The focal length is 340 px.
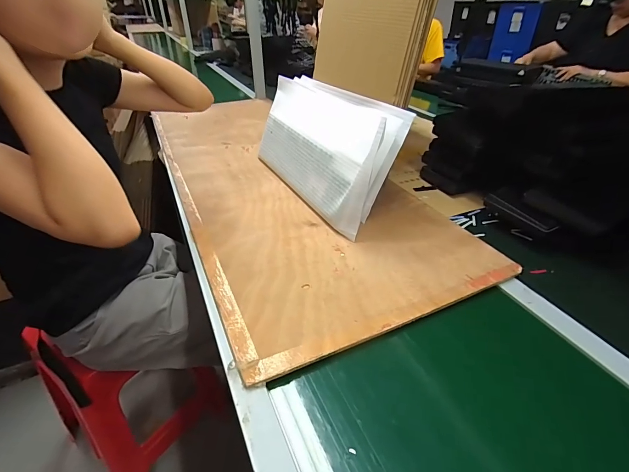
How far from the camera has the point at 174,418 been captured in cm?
98.4

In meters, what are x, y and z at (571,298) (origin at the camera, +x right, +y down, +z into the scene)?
(0.460, 0.111, 0.617)

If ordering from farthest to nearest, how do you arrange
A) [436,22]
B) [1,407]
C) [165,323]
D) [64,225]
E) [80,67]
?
[436,22] > [1,407] > [165,323] > [80,67] > [64,225]

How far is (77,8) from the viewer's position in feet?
1.554

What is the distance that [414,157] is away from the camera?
3.615 feet

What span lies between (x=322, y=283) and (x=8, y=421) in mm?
1361

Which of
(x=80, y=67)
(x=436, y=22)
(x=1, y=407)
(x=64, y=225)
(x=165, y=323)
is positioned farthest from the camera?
(x=436, y=22)

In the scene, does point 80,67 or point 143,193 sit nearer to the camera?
point 80,67

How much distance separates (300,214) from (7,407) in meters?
1.296

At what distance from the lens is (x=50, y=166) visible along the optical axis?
0.398 m

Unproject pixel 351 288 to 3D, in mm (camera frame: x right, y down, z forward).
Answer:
(60, 84, 554)

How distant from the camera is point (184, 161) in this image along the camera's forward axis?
983 mm

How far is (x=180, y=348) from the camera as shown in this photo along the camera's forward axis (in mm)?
805

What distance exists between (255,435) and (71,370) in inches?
23.38

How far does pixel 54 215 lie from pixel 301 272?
346 mm

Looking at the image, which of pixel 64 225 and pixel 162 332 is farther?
pixel 162 332

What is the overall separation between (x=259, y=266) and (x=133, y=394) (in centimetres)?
94.9

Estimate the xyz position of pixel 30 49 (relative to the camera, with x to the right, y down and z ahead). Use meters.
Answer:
(-0.375, -0.246, 0.455)

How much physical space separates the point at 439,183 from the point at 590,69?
1.939 meters

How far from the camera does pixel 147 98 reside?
2.463 ft

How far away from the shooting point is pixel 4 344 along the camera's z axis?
126.6cm

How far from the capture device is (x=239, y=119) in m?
1.309
